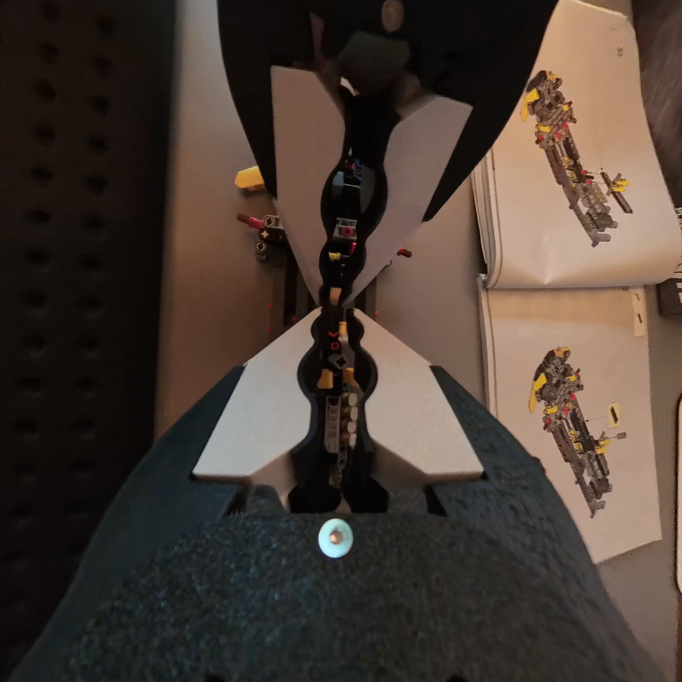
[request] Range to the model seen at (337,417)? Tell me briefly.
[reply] Close to 160 mm.
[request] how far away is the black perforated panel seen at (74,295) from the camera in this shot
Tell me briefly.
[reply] Looks like 151 mm.
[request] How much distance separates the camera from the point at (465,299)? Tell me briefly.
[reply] Maybe 236 mm.
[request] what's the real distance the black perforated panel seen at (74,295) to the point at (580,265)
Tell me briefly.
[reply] Around 358 mm.
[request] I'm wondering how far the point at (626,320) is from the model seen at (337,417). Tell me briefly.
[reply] About 308 mm apart.
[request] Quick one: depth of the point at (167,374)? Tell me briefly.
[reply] Roughly 180 mm.
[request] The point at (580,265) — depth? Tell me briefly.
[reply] I'd say 243 mm.
